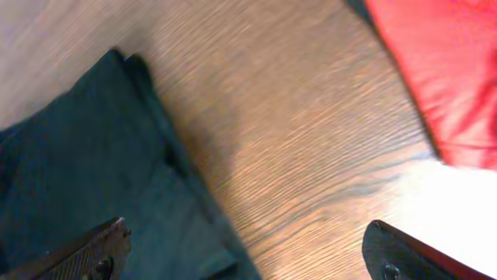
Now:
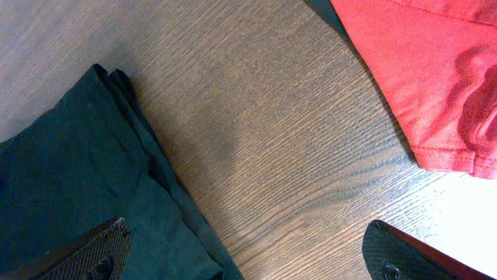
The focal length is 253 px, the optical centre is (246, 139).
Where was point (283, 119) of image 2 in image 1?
[306, 110]
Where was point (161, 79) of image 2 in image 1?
[180, 65]
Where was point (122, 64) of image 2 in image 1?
[140, 48]
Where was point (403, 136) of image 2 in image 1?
[430, 132]
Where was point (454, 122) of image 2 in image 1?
[485, 119]
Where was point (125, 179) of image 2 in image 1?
[139, 166]
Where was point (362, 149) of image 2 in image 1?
[386, 144]
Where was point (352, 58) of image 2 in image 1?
[380, 51]
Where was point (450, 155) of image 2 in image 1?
[478, 153]
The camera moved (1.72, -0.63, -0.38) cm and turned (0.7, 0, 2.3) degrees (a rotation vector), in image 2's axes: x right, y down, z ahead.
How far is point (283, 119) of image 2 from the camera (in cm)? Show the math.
In image 1: (306, 110)
Lens distortion: small
Without the rotation = (306, 110) rotated by (-0.7, 0, -2.3) degrees = (305, 111)
Shift in x = 305 − 283 = 22 px
Pixels from centre = 305 − 246 = 59 px
Depth = (focal length × move right − pixels from centre × move ahead) ÷ shift = (253 × 1.72 − 59 × (-0.38)) ÷ 22 = (435.16 − (-22.42)) ÷ 22 = 457.58 ÷ 22 = 20.8 cm
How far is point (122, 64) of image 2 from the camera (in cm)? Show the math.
In image 1: (140, 48)
Lens distortion: small
Without the rotation = (140, 48) rotated by (-0.7, 0, -2.3) degrees = (137, 56)
Shift in x = 137 − 122 = 15 px
Pixels from centre = 137 − 246 = -109 px
Depth = (focal length × move right − pixels from centre × move ahead) ÷ shift = (253 × 1.72 − (-109) × (-0.38)) ÷ 15 = (435.16 − 41.42) ÷ 15 = 393.74 ÷ 15 = 26.2 cm
